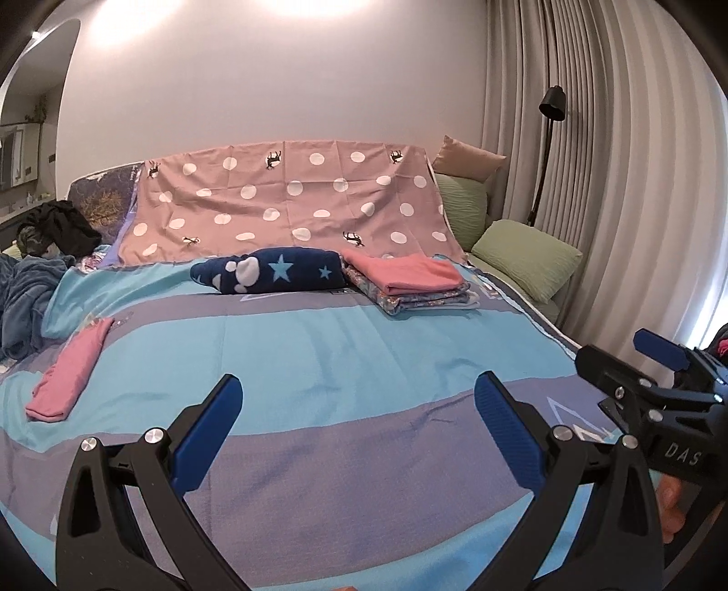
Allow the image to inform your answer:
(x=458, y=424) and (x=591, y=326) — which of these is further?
(x=591, y=326)

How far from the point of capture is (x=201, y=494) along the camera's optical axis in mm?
170

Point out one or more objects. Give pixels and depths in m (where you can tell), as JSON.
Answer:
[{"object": "blue blanket", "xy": [27, 291]}, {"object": "folded pink garment", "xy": [70, 370]}, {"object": "pink dotted sheet", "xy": [292, 200], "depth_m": 1.088}, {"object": "floor lamp", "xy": [548, 137], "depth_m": 0.991}]

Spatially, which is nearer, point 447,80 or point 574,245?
point 574,245

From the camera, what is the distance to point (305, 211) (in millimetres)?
1065

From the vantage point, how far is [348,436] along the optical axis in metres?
0.260

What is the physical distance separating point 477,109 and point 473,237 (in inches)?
33.89

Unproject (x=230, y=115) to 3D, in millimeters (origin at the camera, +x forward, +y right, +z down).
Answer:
(1031, -628, -865)

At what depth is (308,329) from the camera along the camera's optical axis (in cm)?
43.3

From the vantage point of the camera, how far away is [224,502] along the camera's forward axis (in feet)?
0.559

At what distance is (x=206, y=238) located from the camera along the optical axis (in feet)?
2.788

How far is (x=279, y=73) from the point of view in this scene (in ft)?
3.340

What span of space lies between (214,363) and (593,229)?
139.1 cm

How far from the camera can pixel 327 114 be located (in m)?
1.172

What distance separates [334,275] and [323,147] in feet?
2.905

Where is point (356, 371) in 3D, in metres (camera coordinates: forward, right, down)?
(0.353, -0.006, 0.098)

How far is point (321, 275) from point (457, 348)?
0.301 meters

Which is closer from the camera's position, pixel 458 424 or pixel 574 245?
pixel 458 424
